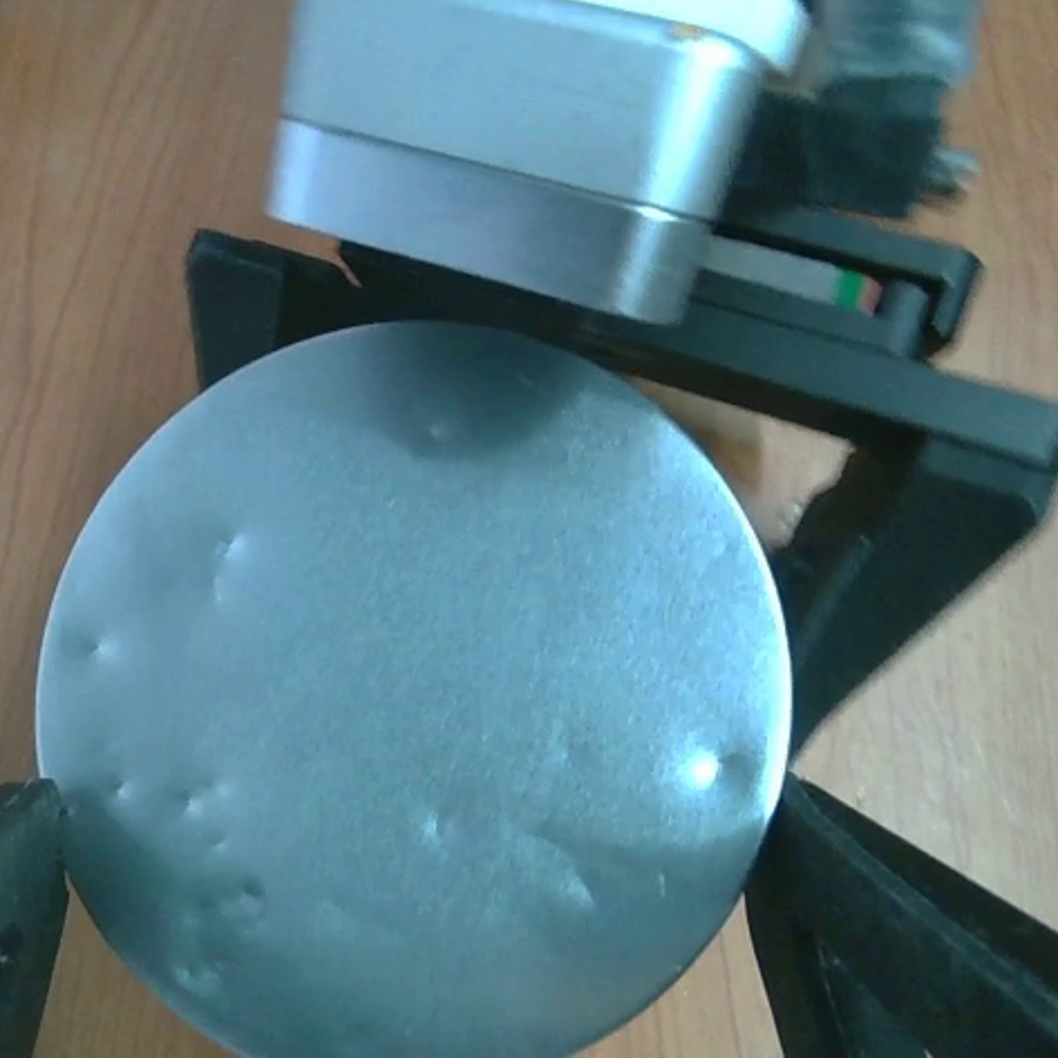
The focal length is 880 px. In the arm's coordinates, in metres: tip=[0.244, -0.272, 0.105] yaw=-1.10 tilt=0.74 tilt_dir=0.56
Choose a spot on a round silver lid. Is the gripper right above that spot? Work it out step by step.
Round silver lid: pixel (417, 694)
Going straight down, the gripper lands at: (407, 841)
Error right in the picture ≈ 0.002 m
Error up in the picture ≈ 0.015 m
Picture right, in the arm's axes = (cos(yaw), sin(yaw)) = (cos(-1.10), sin(-1.10)) = (0.454, -0.891)
Picture up, in the arm's axes = (-sin(yaw), cos(yaw)) = (0.891, 0.454)
Move = error right × picture right + error up × picture up = 0.002 × (0.454, -0.891) + 0.015 × (0.891, 0.454) = (0.014, 0.005) m
Target = tip + move = (0.244, -0.272) + (0.014, 0.005) = (0.258, -0.267) m
Length of the move = √(0.014² + 0.005²) = 0.015 m
Lined up (within 0.02 m)? 0.015 < 0.02, so yes
